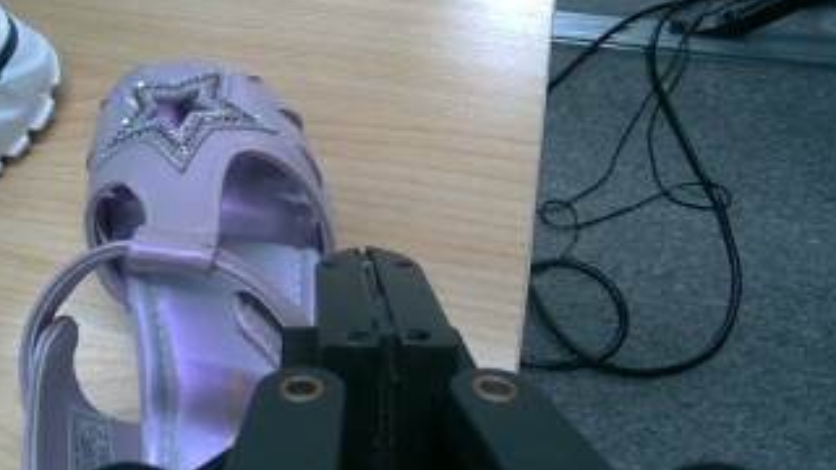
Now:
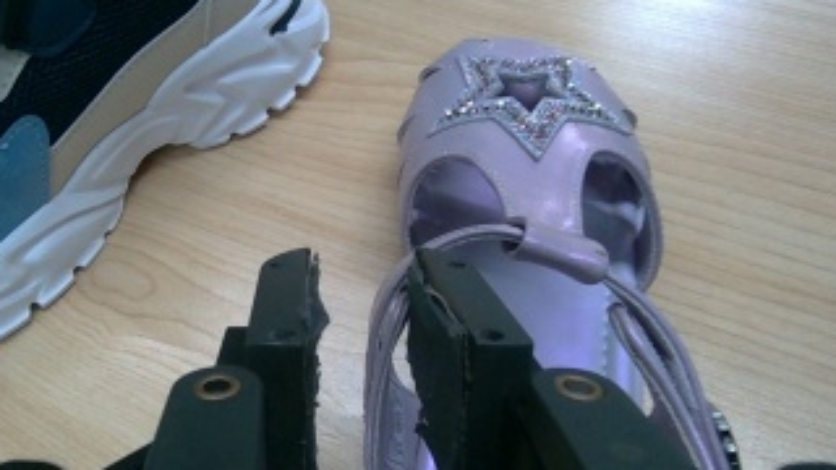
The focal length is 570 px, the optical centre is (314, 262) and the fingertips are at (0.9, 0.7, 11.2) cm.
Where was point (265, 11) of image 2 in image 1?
out of view
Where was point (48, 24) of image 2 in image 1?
out of view
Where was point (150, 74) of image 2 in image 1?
out of view
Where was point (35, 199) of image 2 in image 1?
out of view
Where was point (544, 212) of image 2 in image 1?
[183, 218]
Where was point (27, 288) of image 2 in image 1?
out of view
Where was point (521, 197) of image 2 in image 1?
[163, 208]
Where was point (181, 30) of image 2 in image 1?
out of view
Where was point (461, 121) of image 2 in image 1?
[119, 148]
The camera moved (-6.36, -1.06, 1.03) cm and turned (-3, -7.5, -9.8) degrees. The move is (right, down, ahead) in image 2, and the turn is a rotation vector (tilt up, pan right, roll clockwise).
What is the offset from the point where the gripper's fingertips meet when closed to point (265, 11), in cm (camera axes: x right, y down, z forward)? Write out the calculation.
Same point in image 1: out of view, so can't triangulate
Depth ≈ 19.4 cm
Right of the camera = (x − centre x) × depth ÷ focal length = (265 − 314) × 19.4 ÷ 570 = -1.7 cm
Down from the camera = (y − centre y) × depth ÷ focal length = (11 − 262) × 19.4 ÷ 570 = -8.5 cm
From the fingertips = (right, down, depth) − fingertips = (-1.7, -8.5, 19.4) − (0.9, 0.7, 11.2) = (-2.6, -9.2, 8.2) cm
If I closed now, would that point be between the fingertips? no
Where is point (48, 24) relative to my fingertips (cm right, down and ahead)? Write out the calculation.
Same point in image 1: out of view, so can't triangulate
Depth ≈ 14.6 cm
Right of the camera = (x − centre x) × depth ÷ focal length = (48 − 314) × 14.6 ÷ 570 = -6.8 cm
Down from the camera = (y − centre y) × depth ÷ focal length = (24 − 262) × 14.6 ÷ 570 = -6.1 cm
From the fingertips = (right, down, depth) − fingertips = (-6.8, -6.1, 14.6) − (0.9, 0.7, 11.2) = (-7.7, -6.8, 3.4) cm
If I closed now, would that point be between the fingertips? no
